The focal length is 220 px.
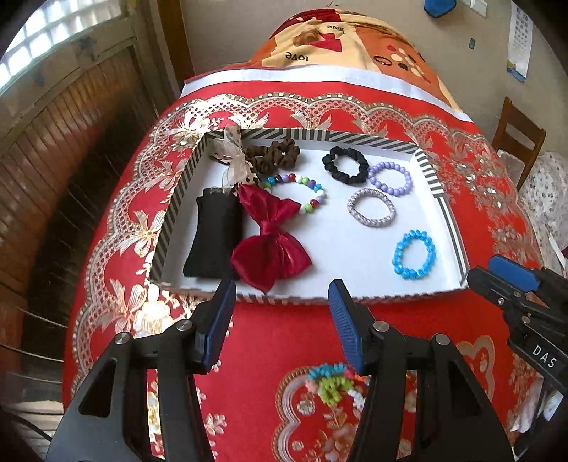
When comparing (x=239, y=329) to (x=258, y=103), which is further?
(x=258, y=103)

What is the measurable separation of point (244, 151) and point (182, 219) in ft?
0.379

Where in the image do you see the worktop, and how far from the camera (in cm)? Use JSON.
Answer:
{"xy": [408, 313], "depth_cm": 18.7}

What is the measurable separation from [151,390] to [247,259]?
0.174 meters

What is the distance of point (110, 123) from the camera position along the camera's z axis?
348mm

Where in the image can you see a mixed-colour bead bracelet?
(312, 193)

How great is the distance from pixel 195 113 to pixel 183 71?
0.414 meters

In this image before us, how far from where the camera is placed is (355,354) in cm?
6.9

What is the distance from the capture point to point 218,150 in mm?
293

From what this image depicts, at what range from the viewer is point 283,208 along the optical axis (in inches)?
8.89

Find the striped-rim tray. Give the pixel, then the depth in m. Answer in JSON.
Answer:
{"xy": [445, 210], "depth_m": 0.218}

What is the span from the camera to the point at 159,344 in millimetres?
69

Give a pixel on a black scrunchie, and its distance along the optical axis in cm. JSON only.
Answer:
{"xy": [346, 165], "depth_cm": 28.9}

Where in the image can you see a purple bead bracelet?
(390,177)

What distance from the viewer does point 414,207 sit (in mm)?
253

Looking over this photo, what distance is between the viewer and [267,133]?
11.25 inches

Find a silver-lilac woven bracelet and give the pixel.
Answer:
(371, 208)

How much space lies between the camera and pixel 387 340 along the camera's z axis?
67mm

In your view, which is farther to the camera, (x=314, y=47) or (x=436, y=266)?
(x=314, y=47)

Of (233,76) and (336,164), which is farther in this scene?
(233,76)

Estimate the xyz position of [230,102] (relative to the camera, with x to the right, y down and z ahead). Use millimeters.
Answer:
(-94, -242, 347)

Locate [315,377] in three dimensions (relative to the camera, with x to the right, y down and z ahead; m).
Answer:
(0.029, 0.123, 0.156)

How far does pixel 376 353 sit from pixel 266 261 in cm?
13.9
